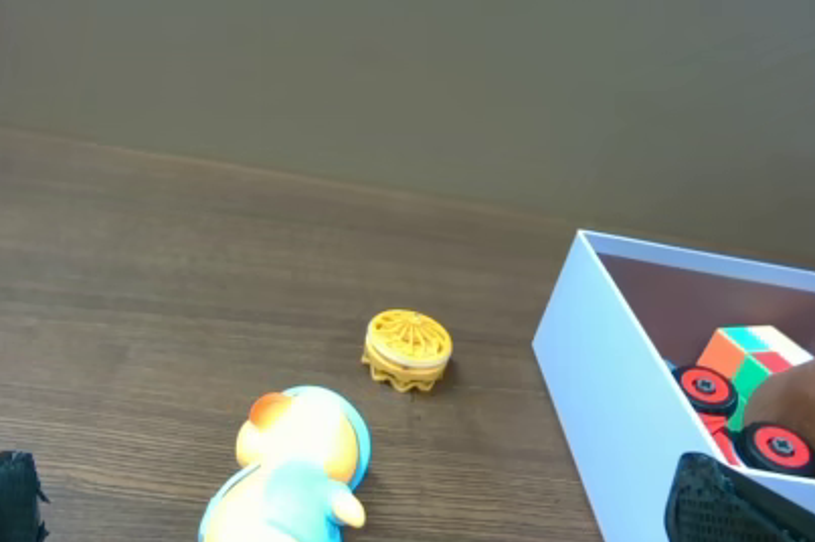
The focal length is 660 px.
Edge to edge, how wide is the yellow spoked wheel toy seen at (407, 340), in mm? Maybe 47 mm.
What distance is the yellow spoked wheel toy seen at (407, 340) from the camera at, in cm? Roughly 38.4 cm.
